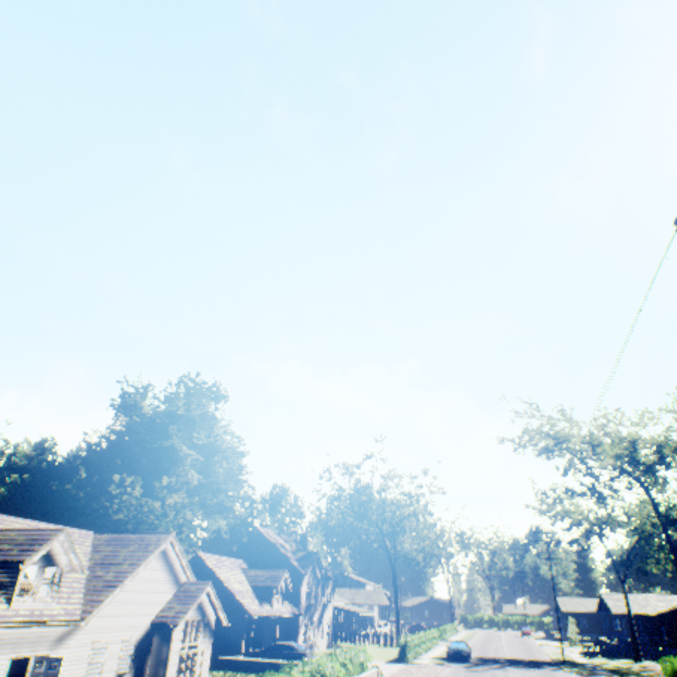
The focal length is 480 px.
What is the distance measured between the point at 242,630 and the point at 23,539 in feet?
66.6

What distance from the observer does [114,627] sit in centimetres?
2138

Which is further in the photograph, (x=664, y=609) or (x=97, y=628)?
(x=664, y=609)

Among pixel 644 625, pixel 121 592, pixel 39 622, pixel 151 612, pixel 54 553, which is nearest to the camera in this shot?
pixel 39 622

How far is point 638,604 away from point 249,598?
1869 inches

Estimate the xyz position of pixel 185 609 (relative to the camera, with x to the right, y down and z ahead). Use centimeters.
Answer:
(-830, 1483, 2427)

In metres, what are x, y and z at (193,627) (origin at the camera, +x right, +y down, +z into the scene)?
(-8.89, 17.78, 27.19)

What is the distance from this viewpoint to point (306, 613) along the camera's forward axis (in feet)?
141

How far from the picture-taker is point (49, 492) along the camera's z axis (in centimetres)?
6429

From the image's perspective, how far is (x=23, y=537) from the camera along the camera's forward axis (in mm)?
19333

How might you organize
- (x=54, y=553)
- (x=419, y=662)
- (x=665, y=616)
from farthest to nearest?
(x=665, y=616) → (x=419, y=662) → (x=54, y=553)

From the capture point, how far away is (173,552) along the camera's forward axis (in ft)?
86.5

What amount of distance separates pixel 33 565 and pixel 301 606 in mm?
28749

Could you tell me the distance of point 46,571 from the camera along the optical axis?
19866 millimetres

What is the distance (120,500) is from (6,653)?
44066mm

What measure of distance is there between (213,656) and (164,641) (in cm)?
977

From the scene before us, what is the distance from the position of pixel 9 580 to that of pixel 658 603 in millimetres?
65836

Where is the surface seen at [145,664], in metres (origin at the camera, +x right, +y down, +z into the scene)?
(-10.00, 16.98, 22.83)

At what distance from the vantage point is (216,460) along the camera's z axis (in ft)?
244

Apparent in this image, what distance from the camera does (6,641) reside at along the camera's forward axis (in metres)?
16.6

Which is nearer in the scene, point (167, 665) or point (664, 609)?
point (167, 665)

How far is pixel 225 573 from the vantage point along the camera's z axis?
3689 cm
